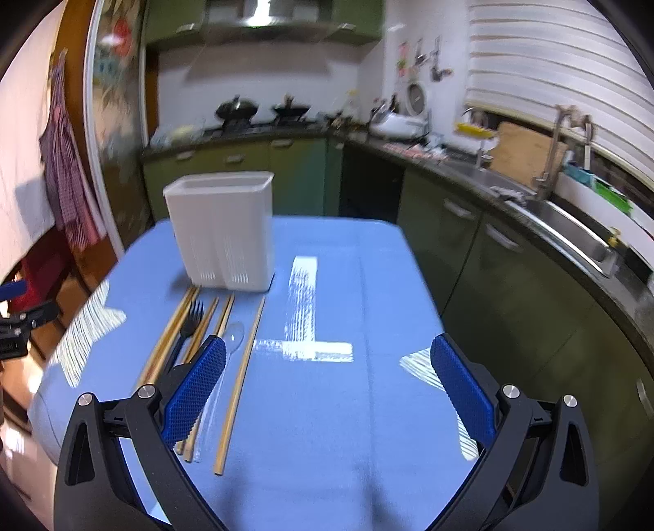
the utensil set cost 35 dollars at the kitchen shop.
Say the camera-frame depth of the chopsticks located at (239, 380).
around 251 millimetres
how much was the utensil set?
35 dollars
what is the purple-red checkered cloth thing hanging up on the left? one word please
apron
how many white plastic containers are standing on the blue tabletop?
just one
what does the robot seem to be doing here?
sorting utensils into a container
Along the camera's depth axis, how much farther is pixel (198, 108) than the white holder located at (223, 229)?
around 1247 millimetres
